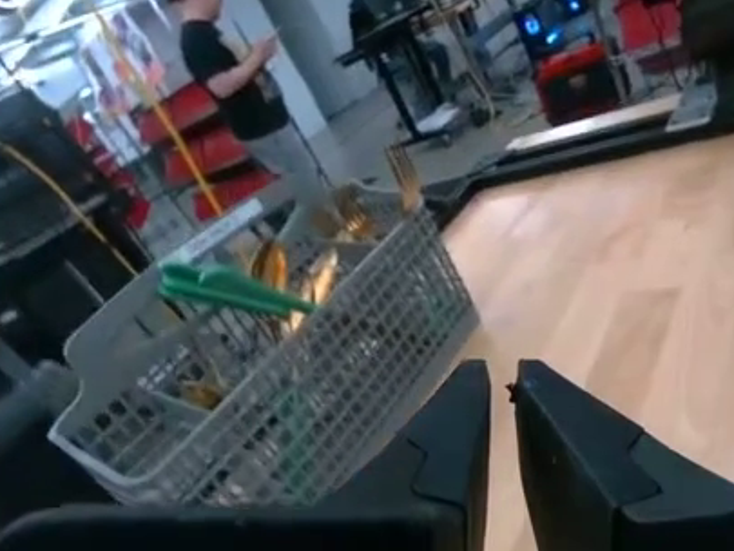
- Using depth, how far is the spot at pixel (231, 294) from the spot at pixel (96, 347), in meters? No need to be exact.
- about 0.1 m
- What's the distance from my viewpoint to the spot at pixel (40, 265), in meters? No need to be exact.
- about 2.8 m
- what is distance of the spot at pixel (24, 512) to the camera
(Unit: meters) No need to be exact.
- about 2.2 m
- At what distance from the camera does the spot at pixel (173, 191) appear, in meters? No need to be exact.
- about 4.5 m
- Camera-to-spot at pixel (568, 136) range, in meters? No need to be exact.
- about 0.8 m
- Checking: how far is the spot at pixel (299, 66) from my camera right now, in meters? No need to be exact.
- about 5.8 m
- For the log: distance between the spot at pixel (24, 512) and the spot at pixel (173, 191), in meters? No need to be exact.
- about 2.7 m
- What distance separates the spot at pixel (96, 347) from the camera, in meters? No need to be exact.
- about 0.4 m
